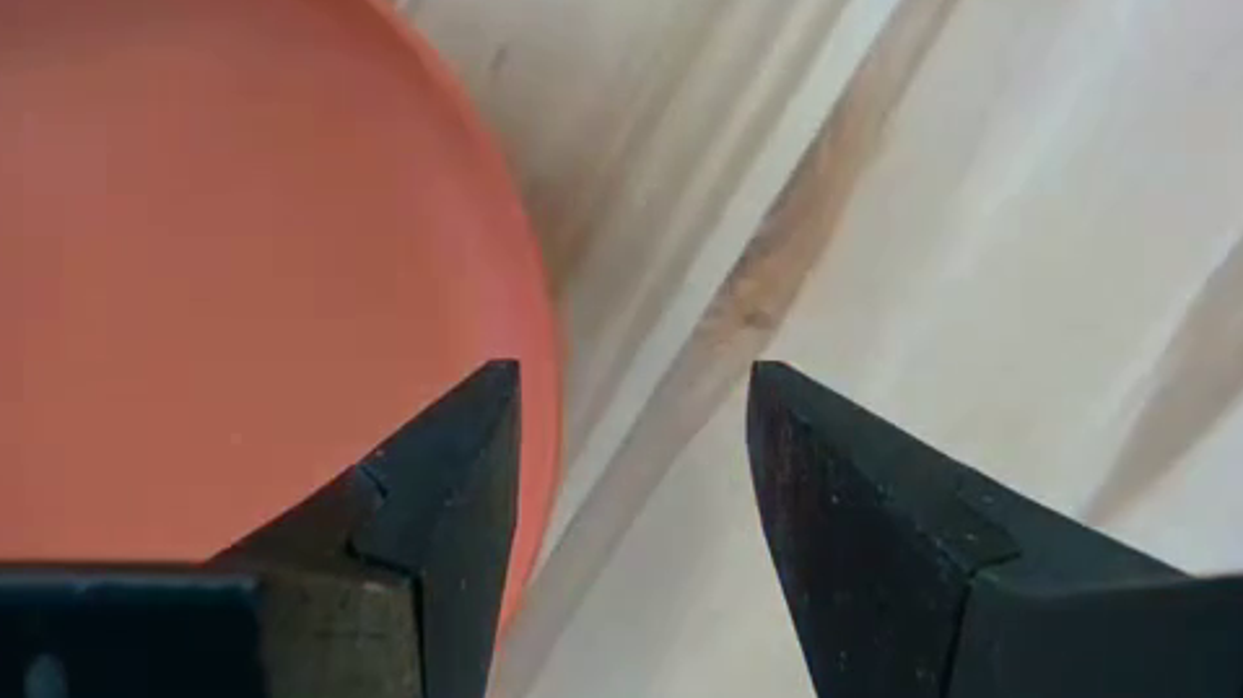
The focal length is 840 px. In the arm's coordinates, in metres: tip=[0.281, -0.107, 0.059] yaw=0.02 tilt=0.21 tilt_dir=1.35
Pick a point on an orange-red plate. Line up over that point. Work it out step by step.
Orange-red plate: at (133, 245)
Spot straight below the gripper: (600, 293)
Error right in the image: about -0.095 m
Error up in the image: about 0.013 m
Image right, in the arm's axes = (cos(yaw), sin(yaw)) = (cos(0.02), sin(0.02)) = (1.000, 0.020)
Image up, in the arm's axes = (-sin(yaw), cos(yaw)) = (-0.020, 1.000)
Move = error right * image right + error up * image up = -0.095 * (1.000, 0.020) + 0.013 * (-0.020, 1.000) = (-0.095, 0.011) m
New position = tip + move = (0.281, -0.107) + (-0.095, 0.011) = (0.186, -0.096) m
Length of the move = sqrt((-0.095)^2 + 0.011^2) = 0.096 m
Lined up already (within 0.02 m)? 0.096 >= 0.02, so no
